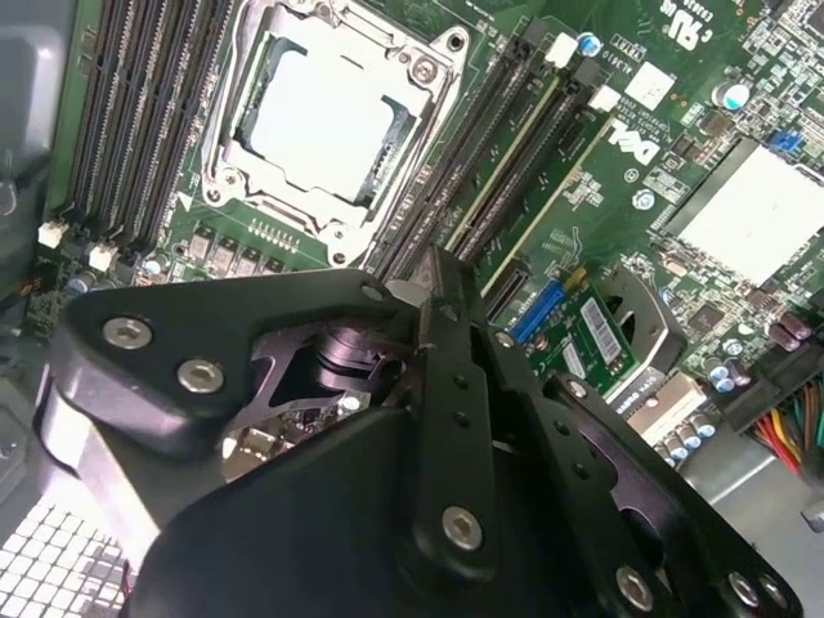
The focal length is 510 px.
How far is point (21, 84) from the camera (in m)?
0.175
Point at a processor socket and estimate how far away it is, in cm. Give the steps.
Pixel: (332, 106)
Edge pixels: (220, 95), (424, 154)
Apparent span = sqrt((424 - 220)**2 + (154 - 95)**2) = 212 px
Real span ~ 7.7 cm
Distance from the camera = focal length * real span / apparent span = 510 * 7.7 / 212 = 18.5 cm
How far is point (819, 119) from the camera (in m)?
0.180
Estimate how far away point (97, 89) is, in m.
0.184
